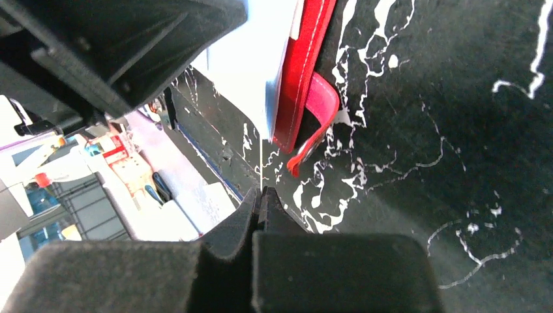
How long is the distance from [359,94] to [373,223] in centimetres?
7.4

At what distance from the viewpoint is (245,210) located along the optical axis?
0.11m

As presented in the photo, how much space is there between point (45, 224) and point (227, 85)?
295.1cm

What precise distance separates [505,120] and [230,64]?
0.15 metres

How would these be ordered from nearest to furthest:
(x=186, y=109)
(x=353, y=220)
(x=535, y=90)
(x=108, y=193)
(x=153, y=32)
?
(x=535, y=90)
(x=153, y=32)
(x=353, y=220)
(x=186, y=109)
(x=108, y=193)

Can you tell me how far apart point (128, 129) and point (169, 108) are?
459mm

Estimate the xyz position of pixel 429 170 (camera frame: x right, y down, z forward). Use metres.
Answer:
(0.063, 0.005, 0.116)

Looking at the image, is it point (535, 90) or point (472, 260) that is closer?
point (535, 90)

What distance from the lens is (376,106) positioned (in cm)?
12.2

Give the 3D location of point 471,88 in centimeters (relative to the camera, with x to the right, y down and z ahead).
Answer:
(6.3, -2.3, 9.0)

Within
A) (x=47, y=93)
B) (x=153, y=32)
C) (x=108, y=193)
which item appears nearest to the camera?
(x=47, y=93)

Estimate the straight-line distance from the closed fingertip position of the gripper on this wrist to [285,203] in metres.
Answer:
0.09

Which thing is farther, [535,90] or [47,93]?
[47,93]

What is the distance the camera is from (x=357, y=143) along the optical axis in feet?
0.46

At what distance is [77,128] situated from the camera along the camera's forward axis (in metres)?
0.12

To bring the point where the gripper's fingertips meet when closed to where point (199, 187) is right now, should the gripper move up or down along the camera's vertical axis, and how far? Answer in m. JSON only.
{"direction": "down", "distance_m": 0.026}

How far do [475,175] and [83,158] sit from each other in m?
0.77

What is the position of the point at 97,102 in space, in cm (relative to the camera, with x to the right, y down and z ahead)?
(-7.9, -2.5, 12.3)

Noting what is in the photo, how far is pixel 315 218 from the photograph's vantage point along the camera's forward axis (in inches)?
8.07

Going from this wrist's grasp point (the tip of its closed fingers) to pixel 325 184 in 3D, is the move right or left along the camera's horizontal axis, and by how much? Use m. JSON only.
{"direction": "right", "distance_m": 0.038}

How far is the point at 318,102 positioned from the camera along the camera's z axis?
14.3 cm

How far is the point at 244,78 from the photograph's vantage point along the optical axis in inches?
6.92

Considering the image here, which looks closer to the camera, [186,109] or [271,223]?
[271,223]

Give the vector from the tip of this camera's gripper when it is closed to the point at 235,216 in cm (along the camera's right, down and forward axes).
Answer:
(-0.7, 0.3, -4.9)

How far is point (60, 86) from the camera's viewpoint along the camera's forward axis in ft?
0.36

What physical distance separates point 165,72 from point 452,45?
126 millimetres

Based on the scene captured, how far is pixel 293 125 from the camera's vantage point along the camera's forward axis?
0.16 m
